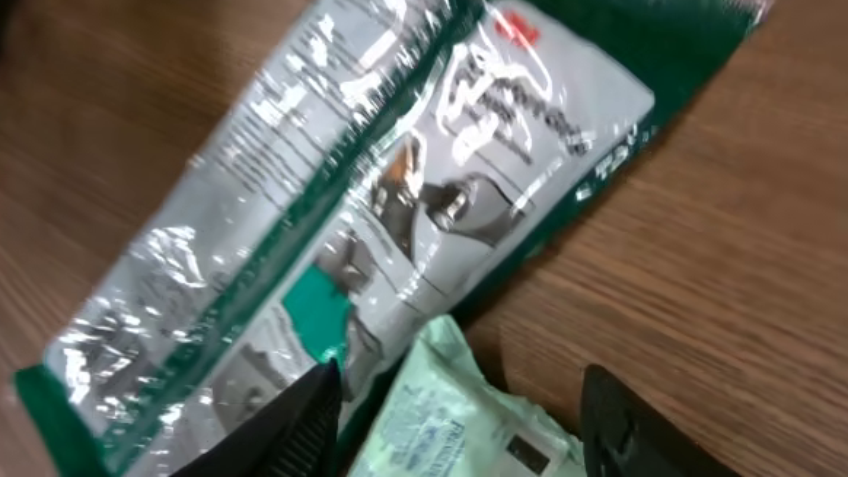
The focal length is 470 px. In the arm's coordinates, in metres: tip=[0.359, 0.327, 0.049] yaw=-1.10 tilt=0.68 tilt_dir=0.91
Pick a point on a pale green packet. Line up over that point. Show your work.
Pale green packet: at (452, 419)
Going straight down, the gripper lands at: (522, 354)
Error right in the picture ≈ -0.016 m
Error up in the picture ≈ -0.016 m
Picture right, in the arm's axes = (cos(yaw), sin(yaw)) = (cos(-1.10), sin(-1.10)) = (0.454, -0.891)
Picture up, in the arm's axes = (-sin(yaw), cos(yaw)) = (0.891, 0.454)
Move = error right × picture right + error up × picture up = -0.016 × (0.454, -0.891) + (-0.016) × (0.891, 0.454) = (-0.022, 0.007) m
Target = tip + move = (0.359, 0.327) + (-0.022, 0.007) = (0.337, 0.334) m
Length of the move = √((-0.022)² + 0.007²) = 0.023 m
Lined up before the move (within 0.02 m)? 0.023 ≥ 0.02, so no
